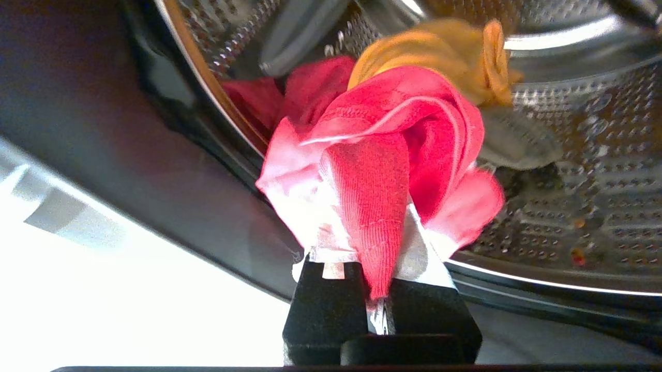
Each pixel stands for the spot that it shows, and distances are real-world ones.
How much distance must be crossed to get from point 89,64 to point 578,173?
18.67 inches

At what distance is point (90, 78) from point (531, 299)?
1.156ft

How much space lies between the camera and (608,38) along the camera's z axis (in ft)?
1.47

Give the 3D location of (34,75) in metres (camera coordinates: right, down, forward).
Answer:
(-0.131, -0.049, 0.145)

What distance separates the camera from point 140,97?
7.83 inches

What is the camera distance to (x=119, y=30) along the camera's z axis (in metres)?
0.17

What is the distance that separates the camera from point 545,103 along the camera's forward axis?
489 millimetres

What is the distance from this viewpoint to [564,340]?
256 millimetres

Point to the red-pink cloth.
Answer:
(393,150)

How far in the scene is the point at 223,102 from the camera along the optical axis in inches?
10.12

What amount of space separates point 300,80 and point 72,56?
0.23 m

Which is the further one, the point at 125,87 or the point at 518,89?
the point at 518,89

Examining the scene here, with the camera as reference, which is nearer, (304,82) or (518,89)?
(304,82)

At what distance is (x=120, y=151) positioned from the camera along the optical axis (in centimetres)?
19.5

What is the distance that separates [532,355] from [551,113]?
1.180ft

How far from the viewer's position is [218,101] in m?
0.25

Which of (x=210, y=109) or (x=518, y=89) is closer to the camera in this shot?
(x=210, y=109)

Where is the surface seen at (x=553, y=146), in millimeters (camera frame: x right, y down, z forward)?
(259, -47, 390)
